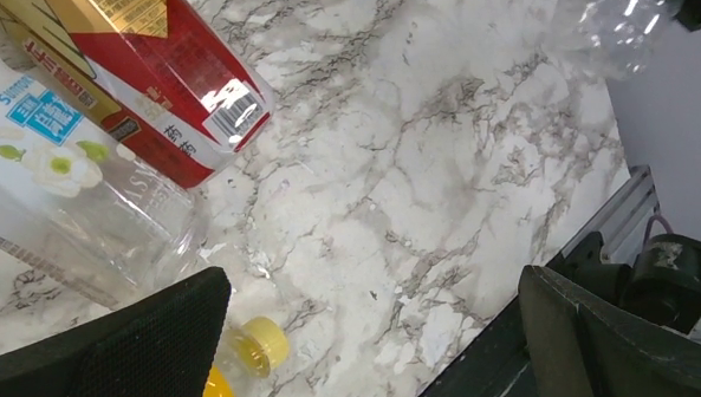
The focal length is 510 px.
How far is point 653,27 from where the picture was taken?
280 mm

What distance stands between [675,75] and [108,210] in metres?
0.722

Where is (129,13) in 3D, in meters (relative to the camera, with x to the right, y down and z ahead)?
(-0.091, -0.076, 0.222)

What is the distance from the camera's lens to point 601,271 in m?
0.530

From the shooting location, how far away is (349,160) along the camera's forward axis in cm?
37.6

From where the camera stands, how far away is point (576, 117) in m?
0.619

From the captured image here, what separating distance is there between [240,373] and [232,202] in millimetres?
99

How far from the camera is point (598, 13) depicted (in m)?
0.281

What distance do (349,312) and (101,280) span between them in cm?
18.1

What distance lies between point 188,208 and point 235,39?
0.458ft

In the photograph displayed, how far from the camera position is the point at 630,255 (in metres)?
0.672

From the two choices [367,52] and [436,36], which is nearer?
[367,52]

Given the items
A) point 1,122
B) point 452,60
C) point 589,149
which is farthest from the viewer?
point 589,149

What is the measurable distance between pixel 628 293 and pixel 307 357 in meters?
0.329

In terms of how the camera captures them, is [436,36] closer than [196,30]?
No

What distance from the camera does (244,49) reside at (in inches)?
13.02

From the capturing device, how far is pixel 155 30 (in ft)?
0.746

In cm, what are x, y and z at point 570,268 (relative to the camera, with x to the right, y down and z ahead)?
(25.0, 8.0, 56.0)

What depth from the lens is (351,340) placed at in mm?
360

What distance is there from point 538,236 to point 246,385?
1.161ft

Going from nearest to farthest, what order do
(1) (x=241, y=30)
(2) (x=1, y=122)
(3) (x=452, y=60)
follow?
1. (2) (x=1, y=122)
2. (1) (x=241, y=30)
3. (3) (x=452, y=60)

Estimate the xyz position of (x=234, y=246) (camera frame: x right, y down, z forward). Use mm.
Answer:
(-68, 29, 311)

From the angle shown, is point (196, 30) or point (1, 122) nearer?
point (1, 122)
